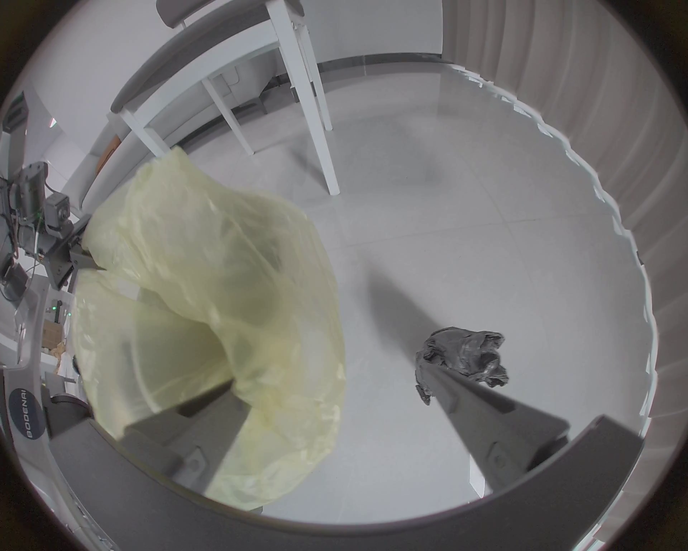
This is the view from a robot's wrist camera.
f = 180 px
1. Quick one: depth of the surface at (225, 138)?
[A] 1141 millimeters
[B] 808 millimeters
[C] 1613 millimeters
B
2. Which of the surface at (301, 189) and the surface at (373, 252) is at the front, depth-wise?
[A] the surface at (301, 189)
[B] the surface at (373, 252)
B
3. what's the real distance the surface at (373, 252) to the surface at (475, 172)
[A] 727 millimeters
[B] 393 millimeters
B
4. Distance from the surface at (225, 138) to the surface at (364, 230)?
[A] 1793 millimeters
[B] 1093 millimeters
B
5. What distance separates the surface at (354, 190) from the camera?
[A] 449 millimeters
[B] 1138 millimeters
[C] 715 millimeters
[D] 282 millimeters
A
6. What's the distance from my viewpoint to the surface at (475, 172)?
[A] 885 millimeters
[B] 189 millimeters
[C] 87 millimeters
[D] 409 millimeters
D
